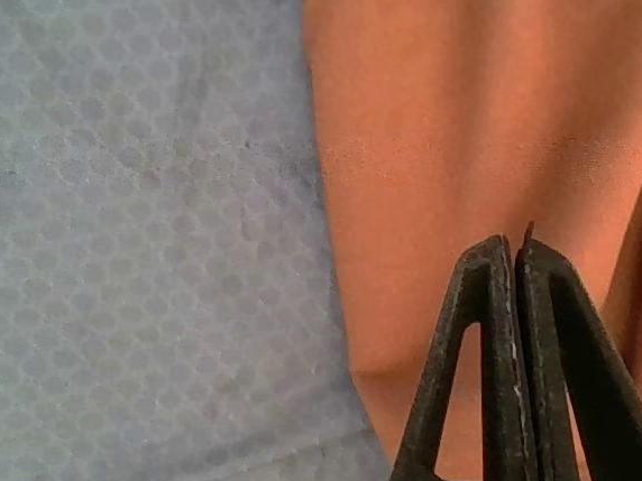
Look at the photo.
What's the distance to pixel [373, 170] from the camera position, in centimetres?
around 22.9 centimetres

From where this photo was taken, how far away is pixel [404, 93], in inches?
around 8.9 inches

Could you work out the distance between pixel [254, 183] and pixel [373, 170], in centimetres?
around 3.7 centimetres

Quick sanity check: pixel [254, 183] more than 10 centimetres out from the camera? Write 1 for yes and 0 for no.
1

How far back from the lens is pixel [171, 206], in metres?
around 0.229 metres

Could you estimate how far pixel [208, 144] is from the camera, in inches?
around 9.0 inches

